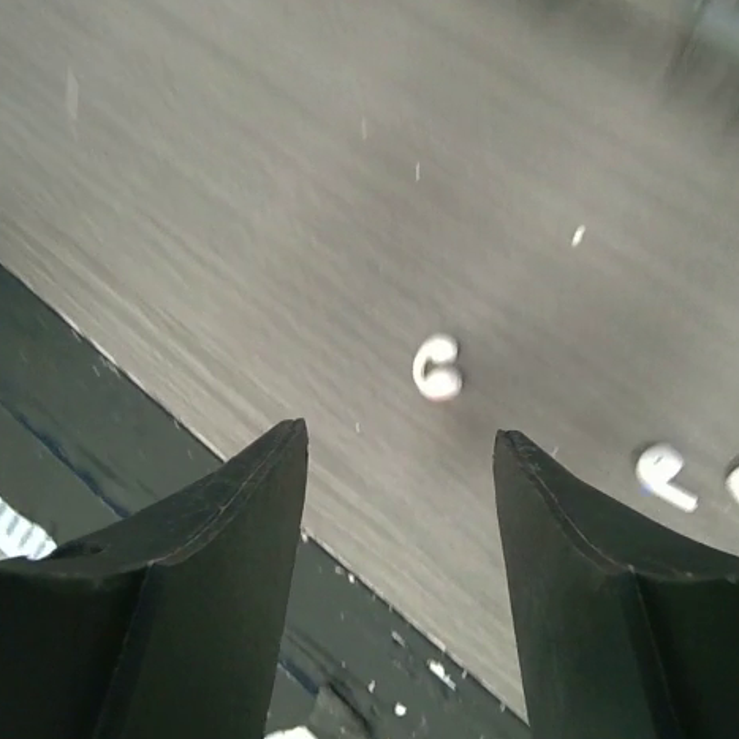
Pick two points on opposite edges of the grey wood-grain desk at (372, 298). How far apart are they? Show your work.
Actual span ≈ 24.1 cm
Edge pixels: (253, 437), (591, 46)
Span in the image = √((591 − 253)² + (437 − 46)²) = 517 px
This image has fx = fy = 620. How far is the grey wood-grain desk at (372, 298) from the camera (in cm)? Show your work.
Depth = focal length × actual span / span in the image = 620 × 24.1 / 517 = 28.9 cm
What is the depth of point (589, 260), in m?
0.27
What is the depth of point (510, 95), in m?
0.28
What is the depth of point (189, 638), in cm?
7.0
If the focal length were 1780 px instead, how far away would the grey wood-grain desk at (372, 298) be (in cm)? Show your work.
Depth = focal length × actual span / span in the image = 1780 × 24.1 / 517 = 83.0 cm
